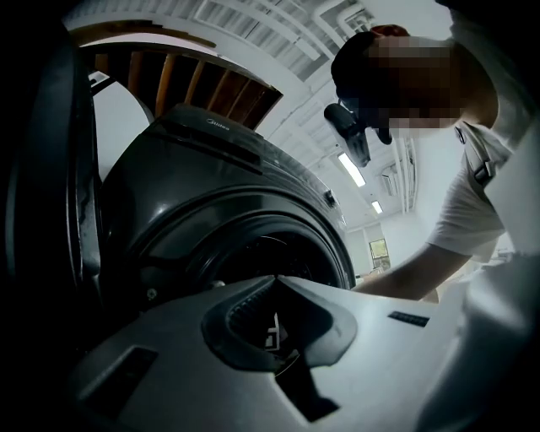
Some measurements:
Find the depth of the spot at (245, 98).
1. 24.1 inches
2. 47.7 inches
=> 2. 47.7 inches
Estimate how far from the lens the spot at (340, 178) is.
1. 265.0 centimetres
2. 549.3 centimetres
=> 1. 265.0 centimetres
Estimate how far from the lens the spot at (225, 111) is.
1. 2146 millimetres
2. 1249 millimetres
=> 2. 1249 millimetres
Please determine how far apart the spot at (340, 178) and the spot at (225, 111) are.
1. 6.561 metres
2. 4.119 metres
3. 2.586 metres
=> 3. 2.586 metres
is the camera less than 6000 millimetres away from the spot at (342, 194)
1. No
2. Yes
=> 2. Yes
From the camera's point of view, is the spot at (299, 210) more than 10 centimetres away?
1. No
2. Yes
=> 2. Yes
